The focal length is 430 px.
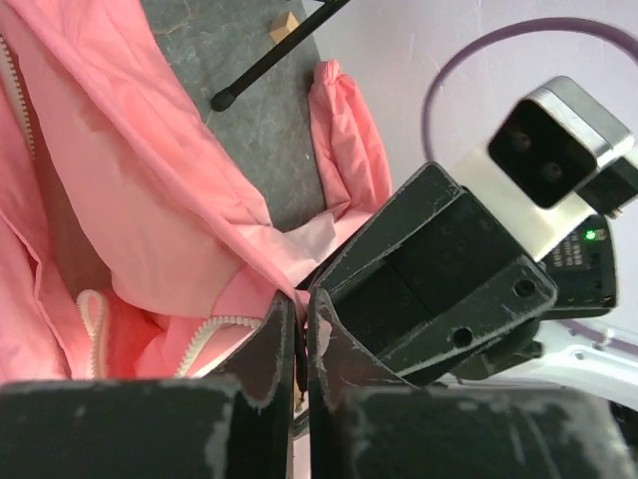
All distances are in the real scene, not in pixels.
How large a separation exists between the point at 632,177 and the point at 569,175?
0.069 ft

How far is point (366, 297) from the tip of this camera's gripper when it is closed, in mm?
70

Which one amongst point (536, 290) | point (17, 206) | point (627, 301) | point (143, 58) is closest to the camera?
point (536, 290)

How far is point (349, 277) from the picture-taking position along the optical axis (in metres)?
0.182

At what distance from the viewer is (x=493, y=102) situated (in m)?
0.665

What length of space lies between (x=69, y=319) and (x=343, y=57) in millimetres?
596

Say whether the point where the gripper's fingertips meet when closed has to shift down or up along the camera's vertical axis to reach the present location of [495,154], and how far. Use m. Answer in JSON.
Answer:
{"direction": "up", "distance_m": 0.059}

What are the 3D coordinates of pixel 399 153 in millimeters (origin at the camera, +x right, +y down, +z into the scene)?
(140, -151, 759)

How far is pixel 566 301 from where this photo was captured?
253 mm

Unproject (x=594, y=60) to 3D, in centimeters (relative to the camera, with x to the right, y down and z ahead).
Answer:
(37.5, -24.4, 59.2)

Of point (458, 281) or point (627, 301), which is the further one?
point (627, 301)

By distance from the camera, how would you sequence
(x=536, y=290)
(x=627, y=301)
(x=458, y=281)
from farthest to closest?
1. (x=627, y=301)
2. (x=458, y=281)
3. (x=536, y=290)

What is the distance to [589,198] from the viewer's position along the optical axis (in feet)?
0.601

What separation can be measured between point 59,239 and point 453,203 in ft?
0.818

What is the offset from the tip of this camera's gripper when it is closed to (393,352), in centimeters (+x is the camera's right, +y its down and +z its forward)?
(3.6, 2.7, 2.5)

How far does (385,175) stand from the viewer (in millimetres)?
628

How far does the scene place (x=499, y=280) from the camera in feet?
0.588

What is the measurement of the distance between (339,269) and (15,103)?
0.230 meters

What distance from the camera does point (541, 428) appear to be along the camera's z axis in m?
0.031

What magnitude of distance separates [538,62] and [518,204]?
52.5cm

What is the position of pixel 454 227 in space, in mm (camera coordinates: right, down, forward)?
(61, -6, 198)

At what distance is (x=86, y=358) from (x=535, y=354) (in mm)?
321

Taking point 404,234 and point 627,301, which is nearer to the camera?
point 404,234

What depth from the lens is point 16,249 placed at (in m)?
0.253

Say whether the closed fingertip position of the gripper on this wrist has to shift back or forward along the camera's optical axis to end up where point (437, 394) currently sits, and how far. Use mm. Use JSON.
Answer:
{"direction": "back", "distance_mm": 116}

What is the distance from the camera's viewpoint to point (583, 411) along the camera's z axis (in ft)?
0.105
